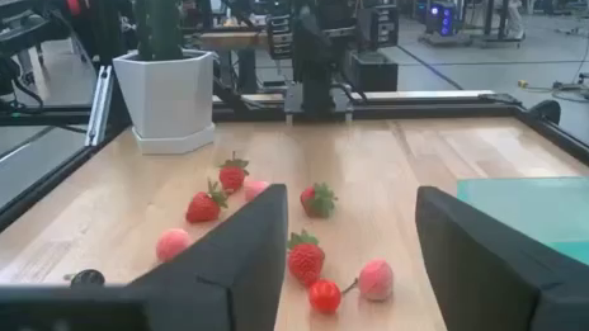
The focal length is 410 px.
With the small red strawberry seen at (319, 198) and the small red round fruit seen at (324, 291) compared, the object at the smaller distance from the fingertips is the small red round fruit.
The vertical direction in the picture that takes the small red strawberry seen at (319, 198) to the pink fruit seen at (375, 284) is down.
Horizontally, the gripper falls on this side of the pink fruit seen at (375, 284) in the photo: left
